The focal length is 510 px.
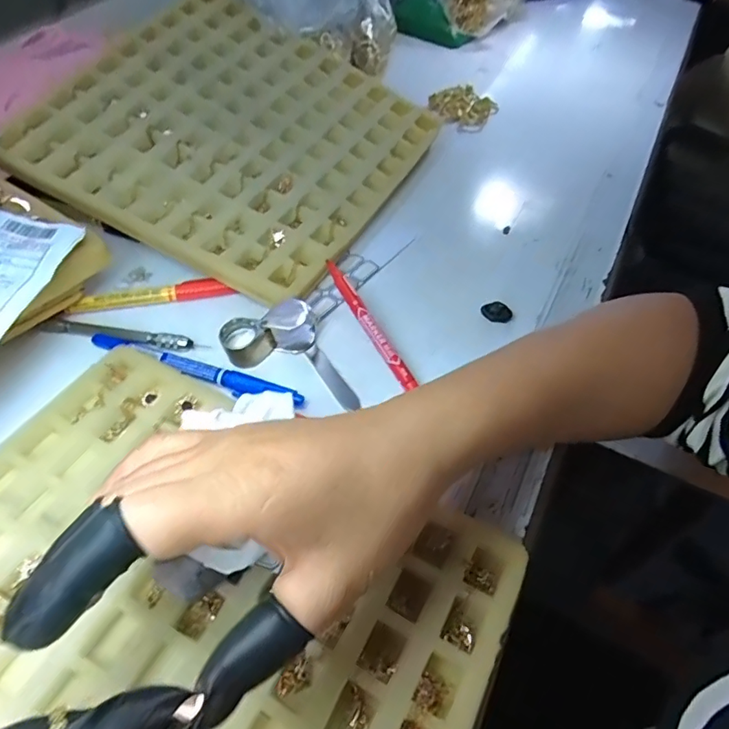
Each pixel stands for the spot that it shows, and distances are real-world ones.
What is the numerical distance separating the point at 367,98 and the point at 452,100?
115 mm

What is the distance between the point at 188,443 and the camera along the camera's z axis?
7.83 inches

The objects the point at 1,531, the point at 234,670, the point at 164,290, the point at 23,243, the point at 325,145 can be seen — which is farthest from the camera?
the point at 325,145

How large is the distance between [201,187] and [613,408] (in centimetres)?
31.0

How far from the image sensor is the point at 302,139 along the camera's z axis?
1.369ft

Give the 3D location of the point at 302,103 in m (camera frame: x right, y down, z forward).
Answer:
(-0.053, -0.222, 0.438)

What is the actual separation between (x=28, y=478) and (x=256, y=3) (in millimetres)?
452

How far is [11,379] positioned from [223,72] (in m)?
0.299

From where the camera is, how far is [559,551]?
0.980 meters

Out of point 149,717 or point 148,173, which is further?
point 148,173

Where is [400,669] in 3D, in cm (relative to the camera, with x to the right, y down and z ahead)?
(1.4, 12.2, 20.6)

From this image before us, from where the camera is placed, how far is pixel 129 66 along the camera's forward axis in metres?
0.416

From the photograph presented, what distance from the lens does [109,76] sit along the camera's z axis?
0.408 meters

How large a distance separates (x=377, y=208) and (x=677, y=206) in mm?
1009

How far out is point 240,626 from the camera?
0.538 feet

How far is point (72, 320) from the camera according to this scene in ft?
1.080

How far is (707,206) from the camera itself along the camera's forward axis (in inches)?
42.64

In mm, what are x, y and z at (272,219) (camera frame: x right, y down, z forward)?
(-67, -105, 371)

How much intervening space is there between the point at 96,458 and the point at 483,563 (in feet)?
0.654

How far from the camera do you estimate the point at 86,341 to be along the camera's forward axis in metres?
0.323

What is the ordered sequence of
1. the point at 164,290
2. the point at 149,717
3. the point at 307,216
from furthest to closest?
the point at 307,216 → the point at 164,290 → the point at 149,717

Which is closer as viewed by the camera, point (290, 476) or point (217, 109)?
point (290, 476)

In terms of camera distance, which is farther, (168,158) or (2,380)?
(168,158)
